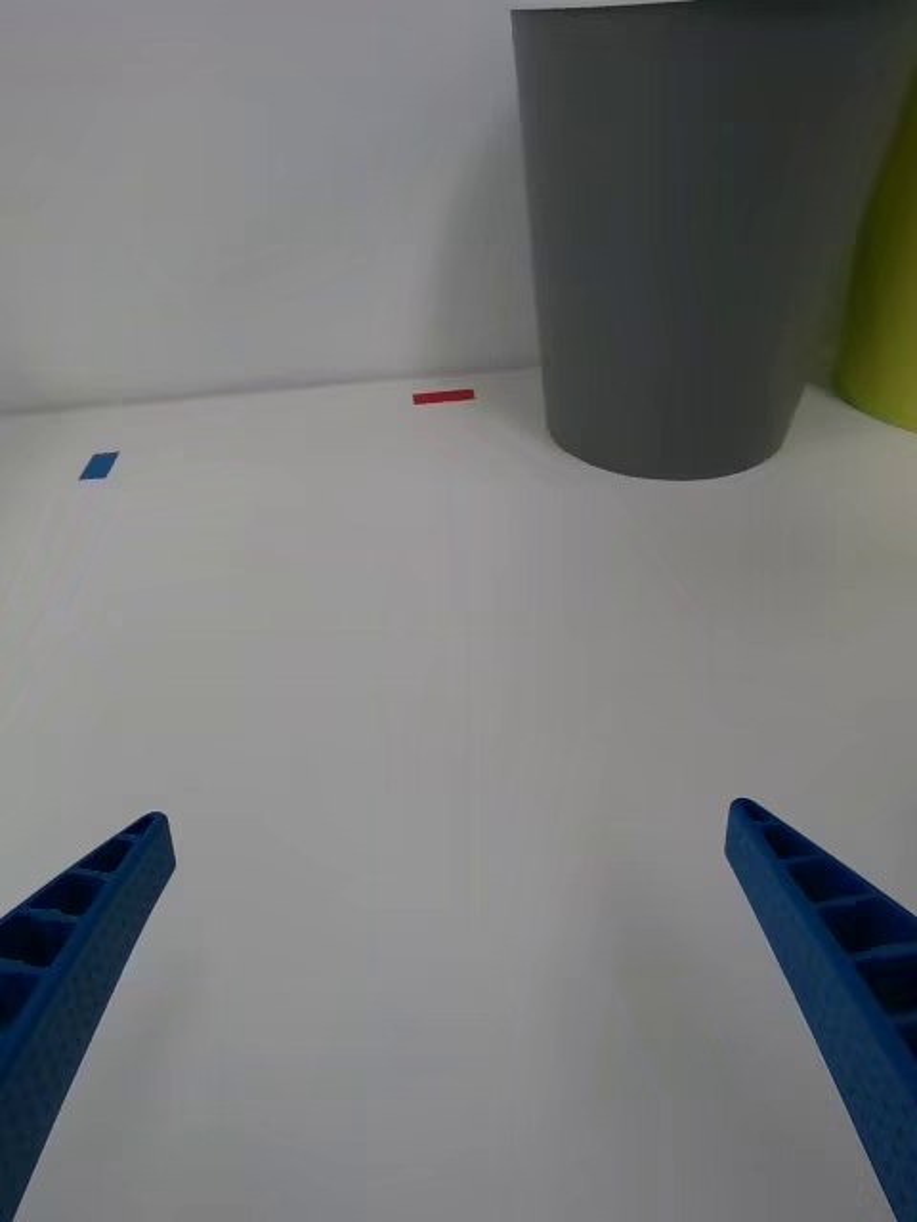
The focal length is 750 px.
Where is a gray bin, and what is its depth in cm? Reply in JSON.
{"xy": [700, 231], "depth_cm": 35.5}
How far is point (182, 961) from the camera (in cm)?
23.4
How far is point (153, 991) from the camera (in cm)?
22.7
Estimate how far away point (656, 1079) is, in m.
0.20
